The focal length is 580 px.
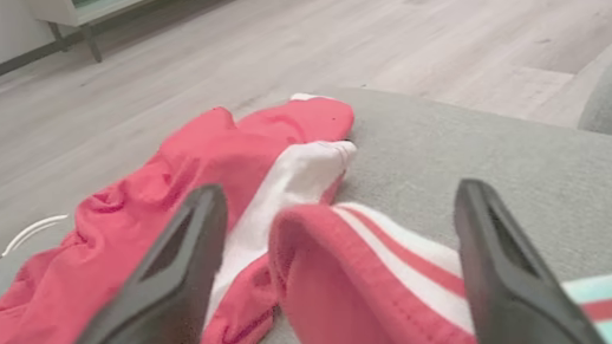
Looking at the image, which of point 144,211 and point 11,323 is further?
point 144,211

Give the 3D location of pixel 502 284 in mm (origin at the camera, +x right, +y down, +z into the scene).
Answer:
(28, 16, 83)

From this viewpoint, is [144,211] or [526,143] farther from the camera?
[526,143]

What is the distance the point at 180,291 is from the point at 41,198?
1331 mm

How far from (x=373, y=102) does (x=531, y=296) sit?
43.7cm

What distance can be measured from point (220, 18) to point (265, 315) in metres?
1.990

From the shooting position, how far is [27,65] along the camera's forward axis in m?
2.202

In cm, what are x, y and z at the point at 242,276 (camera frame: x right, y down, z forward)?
(-3.0, 4.9, 28.1)

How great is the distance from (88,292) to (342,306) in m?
0.184

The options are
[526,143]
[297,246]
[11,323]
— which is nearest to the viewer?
[297,246]

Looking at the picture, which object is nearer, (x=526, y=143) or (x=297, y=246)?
(x=297, y=246)

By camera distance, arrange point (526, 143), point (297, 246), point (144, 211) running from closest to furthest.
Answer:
1. point (297, 246)
2. point (144, 211)
3. point (526, 143)

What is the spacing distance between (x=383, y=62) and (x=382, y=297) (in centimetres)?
141.9

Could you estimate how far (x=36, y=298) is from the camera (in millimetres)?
286

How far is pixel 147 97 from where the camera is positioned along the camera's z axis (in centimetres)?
164.9

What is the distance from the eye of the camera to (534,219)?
11.95 inches

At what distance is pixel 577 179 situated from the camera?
13.10 inches

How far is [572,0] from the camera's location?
1555 millimetres

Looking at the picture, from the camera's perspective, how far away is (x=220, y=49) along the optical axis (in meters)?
1.864

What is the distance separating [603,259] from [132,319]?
0.814ft

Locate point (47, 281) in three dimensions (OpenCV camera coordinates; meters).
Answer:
(-0.127, 0.054, 0.294)

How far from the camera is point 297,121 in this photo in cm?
42.0

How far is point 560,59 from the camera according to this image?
1.277 meters
